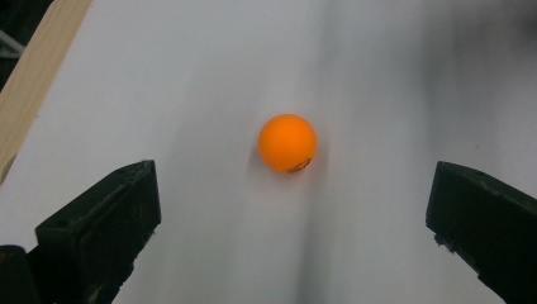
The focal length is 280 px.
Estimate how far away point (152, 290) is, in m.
0.184
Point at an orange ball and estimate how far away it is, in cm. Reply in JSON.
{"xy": [288, 138], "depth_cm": 16.7}
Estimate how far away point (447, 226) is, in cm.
6.9
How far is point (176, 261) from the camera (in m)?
0.188
